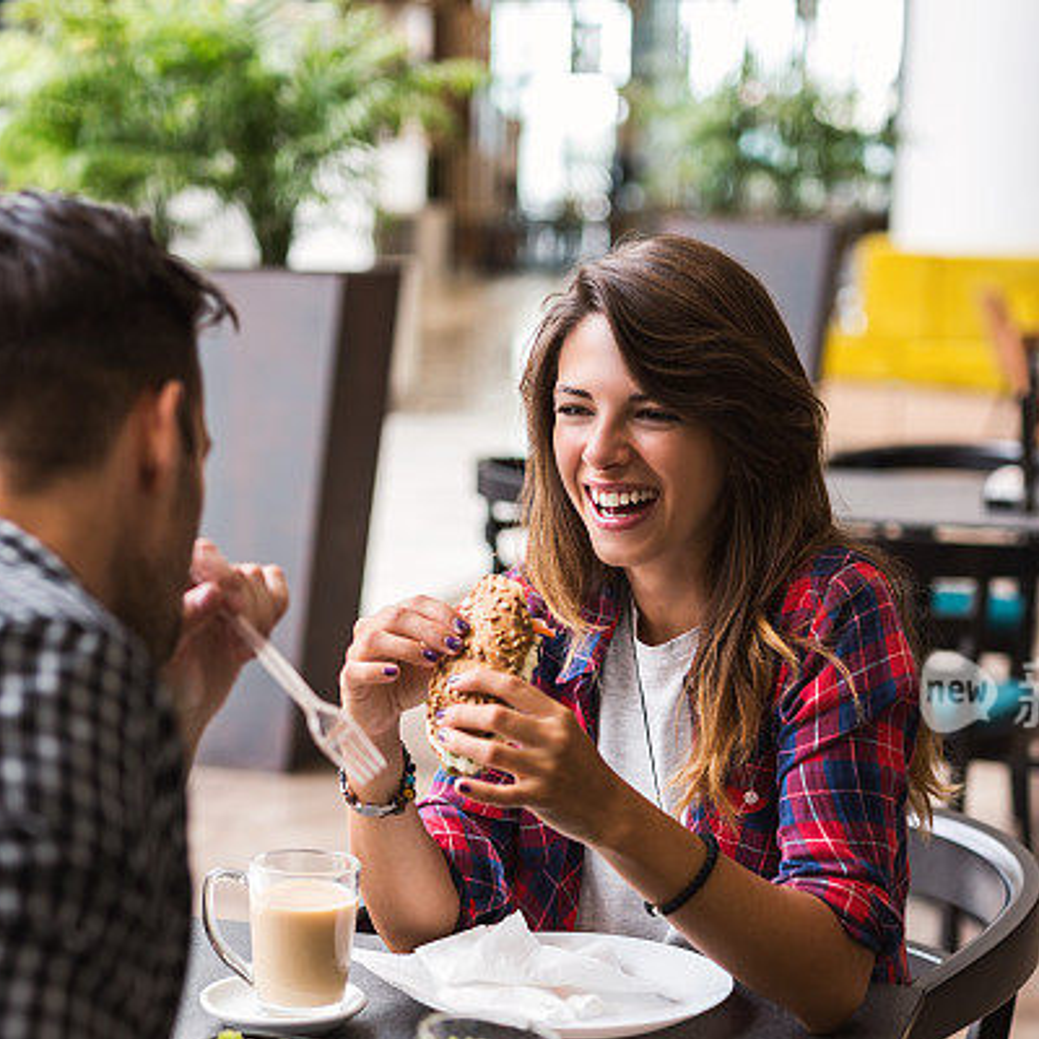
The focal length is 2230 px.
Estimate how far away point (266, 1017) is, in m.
1.626
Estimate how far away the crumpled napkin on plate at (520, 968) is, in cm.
168.8
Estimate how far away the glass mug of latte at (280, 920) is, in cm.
162.1
